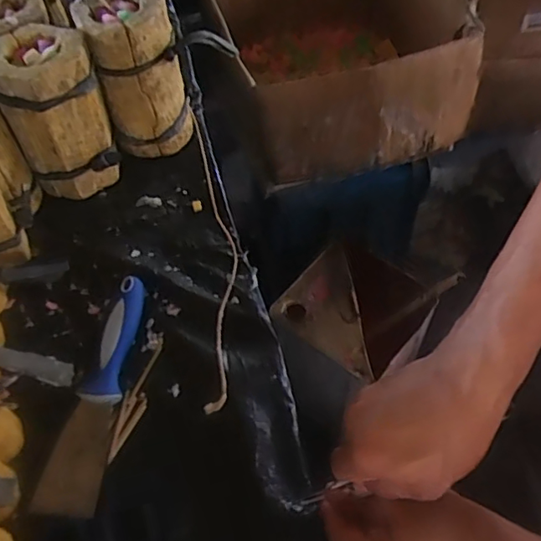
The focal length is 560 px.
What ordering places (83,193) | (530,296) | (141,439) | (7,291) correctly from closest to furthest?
(530,296)
(141,439)
(7,291)
(83,193)

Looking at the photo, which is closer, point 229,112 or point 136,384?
point 136,384

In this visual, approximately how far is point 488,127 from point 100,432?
5.004ft

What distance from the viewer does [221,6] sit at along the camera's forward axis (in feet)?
3.39

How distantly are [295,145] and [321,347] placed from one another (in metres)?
0.35

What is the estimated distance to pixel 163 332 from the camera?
1.713 feet

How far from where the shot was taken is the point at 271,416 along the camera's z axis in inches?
18.32

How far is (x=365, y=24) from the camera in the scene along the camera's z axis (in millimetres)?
1061

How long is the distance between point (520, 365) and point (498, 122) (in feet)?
4.87

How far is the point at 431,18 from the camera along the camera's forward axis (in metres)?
1.03

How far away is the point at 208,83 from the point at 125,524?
50.51 inches

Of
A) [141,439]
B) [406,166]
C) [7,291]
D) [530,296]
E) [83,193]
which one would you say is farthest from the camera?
[406,166]

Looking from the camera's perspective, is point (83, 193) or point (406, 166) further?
point (406, 166)

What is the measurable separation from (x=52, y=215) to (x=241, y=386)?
0.29 meters

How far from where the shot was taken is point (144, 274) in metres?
0.56

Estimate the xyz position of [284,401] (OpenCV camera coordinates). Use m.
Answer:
(0.012, 0.112, 0.476)

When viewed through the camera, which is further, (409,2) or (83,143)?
(409,2)

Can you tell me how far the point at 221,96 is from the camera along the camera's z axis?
1.54m

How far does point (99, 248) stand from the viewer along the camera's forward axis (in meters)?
0.58

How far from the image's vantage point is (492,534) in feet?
1.20

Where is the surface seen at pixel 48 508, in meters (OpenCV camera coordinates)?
(-0.167, 0.180, 0.430)

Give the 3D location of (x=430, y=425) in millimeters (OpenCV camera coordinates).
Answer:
(101, 97, 350)

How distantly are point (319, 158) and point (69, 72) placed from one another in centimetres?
42.6
